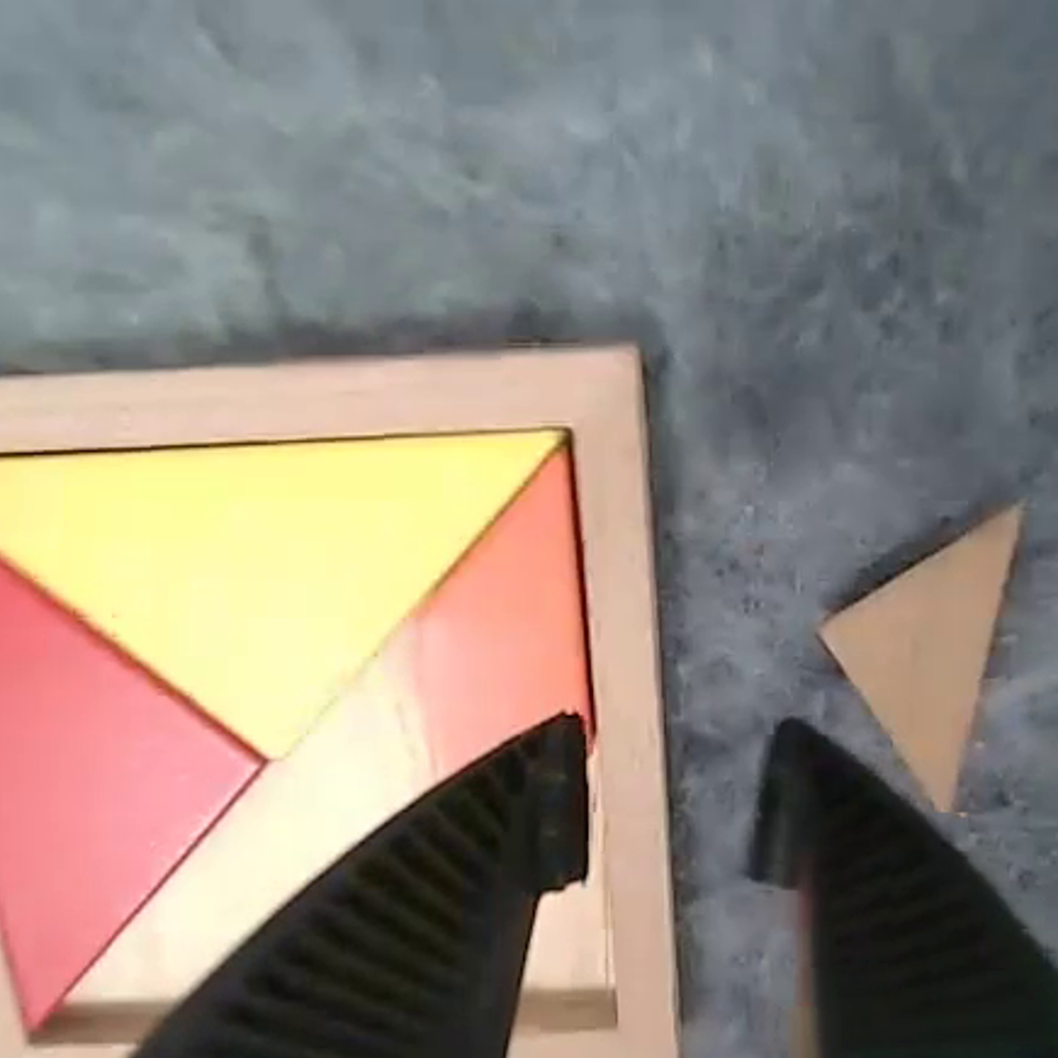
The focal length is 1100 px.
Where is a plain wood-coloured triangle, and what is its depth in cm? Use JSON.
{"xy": [932, 650], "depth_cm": 16.8}
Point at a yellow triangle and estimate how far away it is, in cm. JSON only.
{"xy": [246, 543], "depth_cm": 17.0}
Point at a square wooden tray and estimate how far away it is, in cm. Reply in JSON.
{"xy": [640, 604], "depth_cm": 17.1}
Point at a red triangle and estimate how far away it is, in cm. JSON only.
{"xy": [52, 738], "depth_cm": 18.2}
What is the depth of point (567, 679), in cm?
17.6
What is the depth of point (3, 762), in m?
0.18
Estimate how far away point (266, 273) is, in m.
0.17
